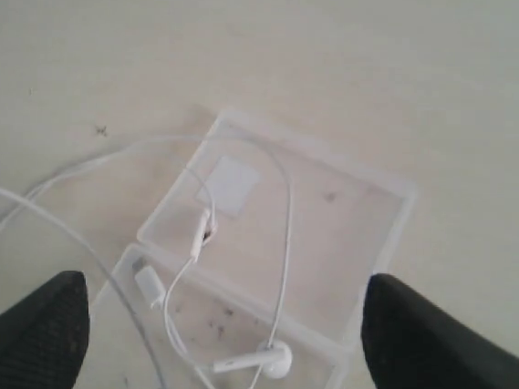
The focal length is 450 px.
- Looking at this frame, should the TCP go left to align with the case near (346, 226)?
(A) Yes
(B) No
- B
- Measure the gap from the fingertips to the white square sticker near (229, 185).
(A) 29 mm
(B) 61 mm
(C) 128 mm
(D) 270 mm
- C
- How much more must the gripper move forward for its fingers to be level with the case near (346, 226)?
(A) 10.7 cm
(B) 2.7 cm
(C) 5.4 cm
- A
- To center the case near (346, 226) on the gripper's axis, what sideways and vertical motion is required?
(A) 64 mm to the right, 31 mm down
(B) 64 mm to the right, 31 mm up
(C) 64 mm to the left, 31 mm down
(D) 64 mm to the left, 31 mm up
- A
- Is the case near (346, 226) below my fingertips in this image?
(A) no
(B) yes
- A
